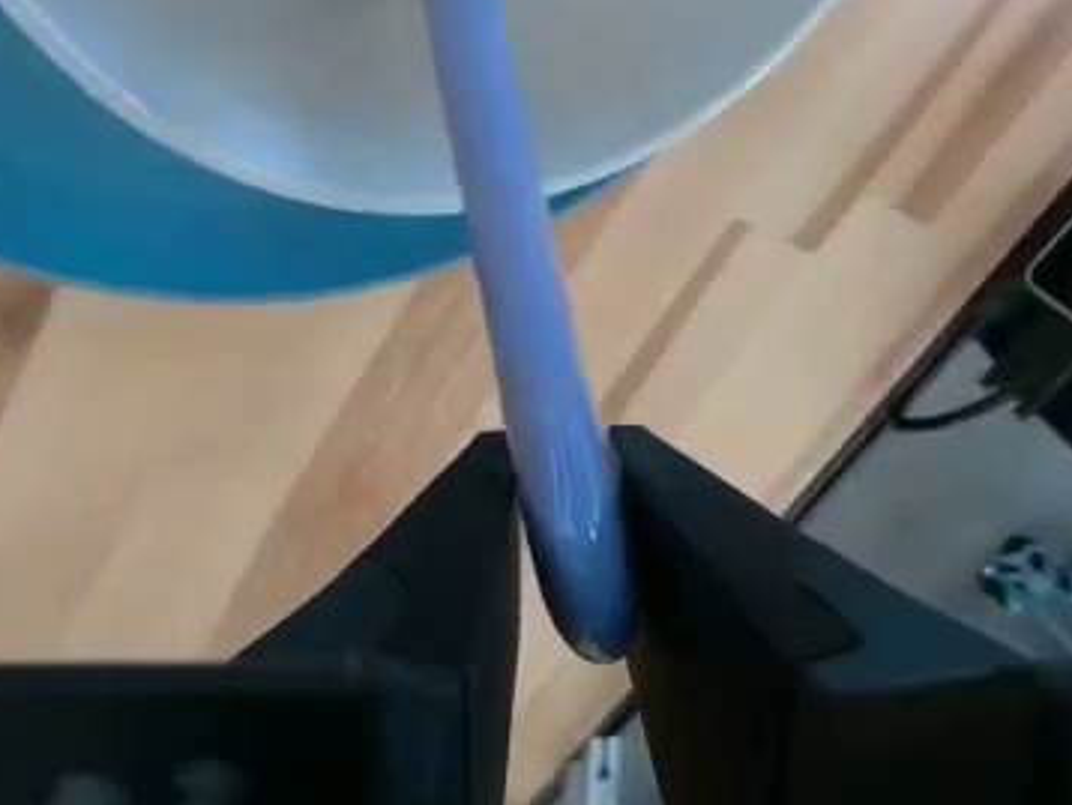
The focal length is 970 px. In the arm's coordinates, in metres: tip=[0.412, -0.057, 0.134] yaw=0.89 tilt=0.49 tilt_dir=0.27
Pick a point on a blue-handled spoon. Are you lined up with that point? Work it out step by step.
Blue-handled spoon: at (504, 264)
Spot straight below the gripper: (391, 234)
Error right in the image: about -0.003 m
Error up in the image: about 0.025 m, after correcting for the viewing angle (in raw pixels, the point is below the landing spot)
Image right, in the arm's axes = (cos(yaw), sin(yaw)) = (cos(0.89), sin(0.89)) = (0.629, 0.777)
Image up, in the arm's axes = (-sin(yaw), cos(yaw)) = (-0.777, 0.629)
Move = error right * image right + error up * image up = -0.003 * (0.629, 0.777) + 0.025 * (-0.777, 0.629) = (-0.021, 0.013) m
Goal = tip + move = (0.412, -0.057) + (-0.021, 0.013) = (0.391, -0.044) m
Length of the move = sqrt((-0.021)^2 + 0.013^2) = 0.025 m
Lined up (within 0.02 m)? 0.025 >= 0.02, so no
